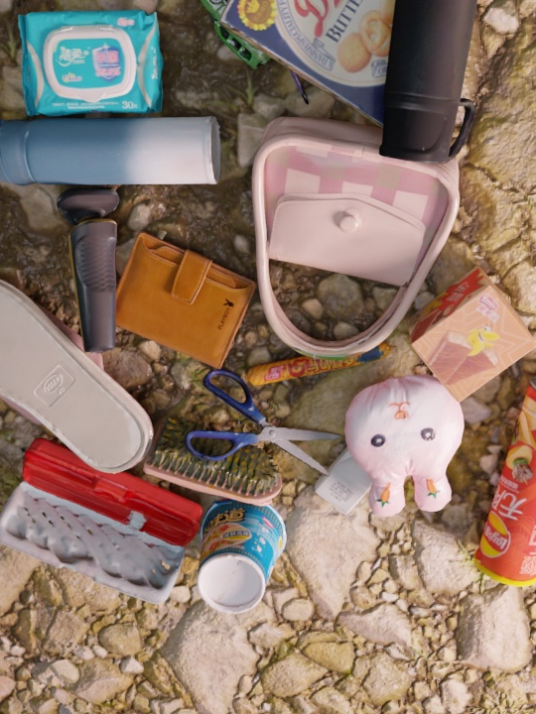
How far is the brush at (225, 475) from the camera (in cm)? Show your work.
Edges: (153, 443), (281, 488)
Real span parallel to the image plane ≈ 14.6 cm
Span in the image = √((281 - 153)² + (488 - 443)²) = 136 px
Focal length ≈ 910 px
Depth = focal length × real span / span in the image = 910 × 14.6 / 136 = 97.7 cm
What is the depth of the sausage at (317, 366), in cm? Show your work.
Edges: (244, 378), (391, 348)
Real span parallel to the image plane ≈ 15.6 cm
Span in the image = √((391 - 244)² + (378 - 348)²) = 150 px
Depth = focal length × real span / span in the image = 910 × 15.6 / 150 = 94.6 cm
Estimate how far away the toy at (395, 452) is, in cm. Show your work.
Edges: (391, 378), (391, 516)
Real span parallel to the image plane ≈ 14.2 cm
Span in the image = 516 - 378 = 138 px
Depth = focal length × real span / span in the image = 910 × 14.2 / 138 = 93.6 cm
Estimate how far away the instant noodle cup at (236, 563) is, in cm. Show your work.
Edges: (238, 501), (238, 613)
Real span parallel to the image plane ≈ 12.0 cm
Span in the image = 613 - 501 = 112 px
Depth = focal length × real span / span in the image = 910 × 12.0 / 112 = 97.5 cm
